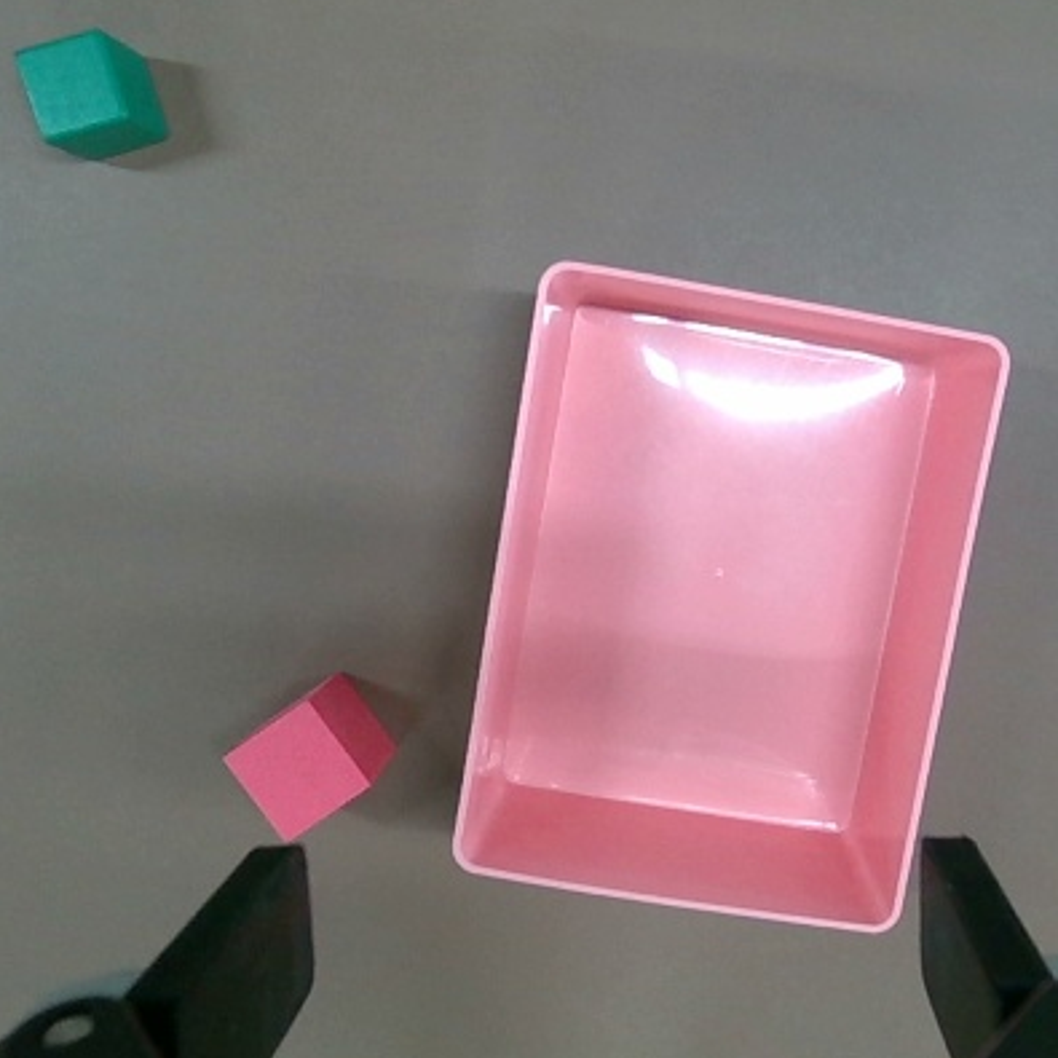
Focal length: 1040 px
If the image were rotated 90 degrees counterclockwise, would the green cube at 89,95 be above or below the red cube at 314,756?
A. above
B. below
B
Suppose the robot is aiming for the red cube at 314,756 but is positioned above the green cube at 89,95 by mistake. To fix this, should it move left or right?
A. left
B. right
B
